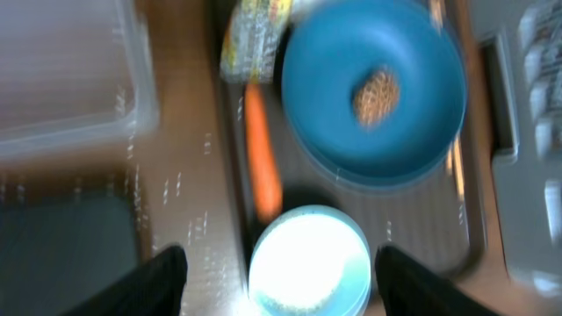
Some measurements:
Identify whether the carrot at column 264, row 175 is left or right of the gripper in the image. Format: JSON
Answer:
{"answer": "left"}
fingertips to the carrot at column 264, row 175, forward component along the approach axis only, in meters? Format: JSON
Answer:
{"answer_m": 0.176}
